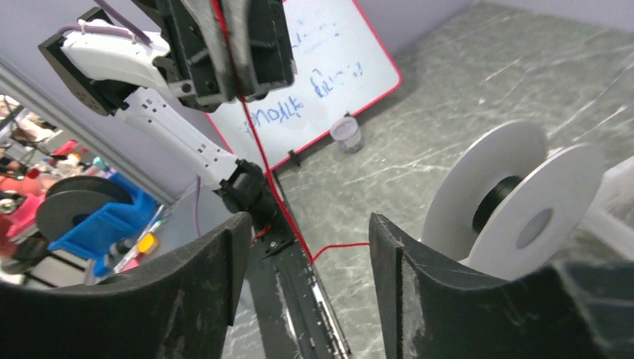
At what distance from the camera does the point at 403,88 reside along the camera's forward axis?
30.12 inches

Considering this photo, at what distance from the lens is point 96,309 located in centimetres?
4.7

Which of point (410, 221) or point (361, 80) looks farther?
point (361, 80)

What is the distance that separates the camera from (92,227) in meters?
0.801

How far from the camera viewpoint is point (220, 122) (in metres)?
0.745

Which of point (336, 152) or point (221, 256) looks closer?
point (221, 256)

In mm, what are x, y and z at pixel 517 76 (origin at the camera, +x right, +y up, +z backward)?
(382, 198, -630)

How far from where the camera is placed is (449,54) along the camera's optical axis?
77.2 centimetres

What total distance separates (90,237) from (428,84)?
90.7 centimetres

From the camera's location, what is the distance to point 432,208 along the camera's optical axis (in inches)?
13.31

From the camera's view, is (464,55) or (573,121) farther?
(464,55)

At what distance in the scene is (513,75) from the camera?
640mm

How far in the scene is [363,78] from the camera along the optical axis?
2.364ft

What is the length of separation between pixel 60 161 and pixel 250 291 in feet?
2.286

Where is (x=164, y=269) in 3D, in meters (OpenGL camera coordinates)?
(-0.038, -0.022, -0.078)

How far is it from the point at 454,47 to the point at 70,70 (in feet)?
2.499

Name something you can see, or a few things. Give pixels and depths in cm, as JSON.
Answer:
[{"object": "small jar", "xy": [348, 134], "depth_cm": 67.1}]

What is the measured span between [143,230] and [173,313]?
0.904m
